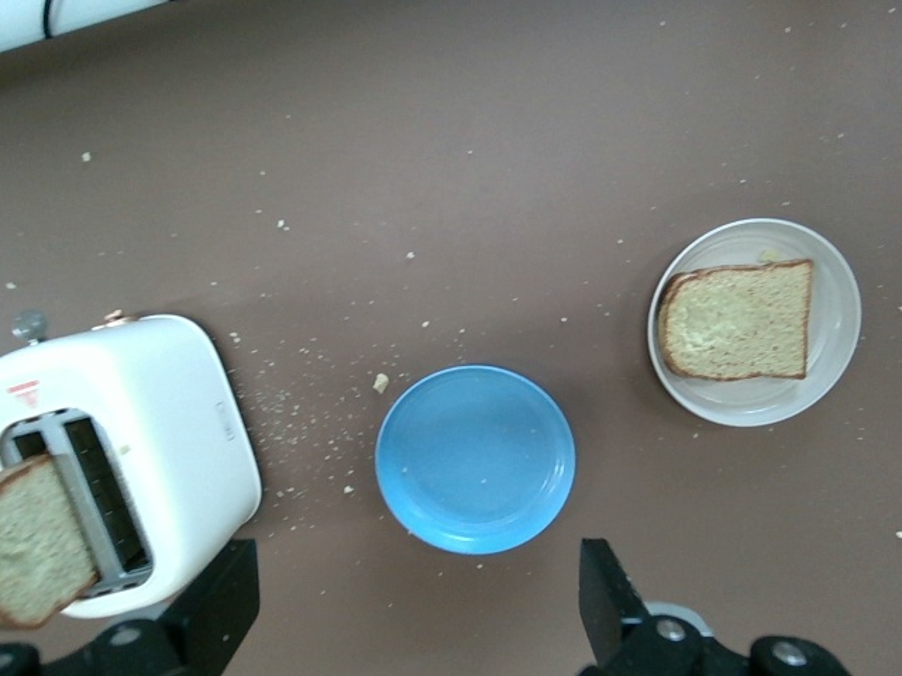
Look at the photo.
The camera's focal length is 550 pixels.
**With x set to the toaster near [130, 404]'s center column, would img[:, :x] contain the slice near [730, 320]'s center?**
no

**Within the frame, could more equal-width items be lined up side by side to the right of the toaster near [130, 404] than to its left?**
yes

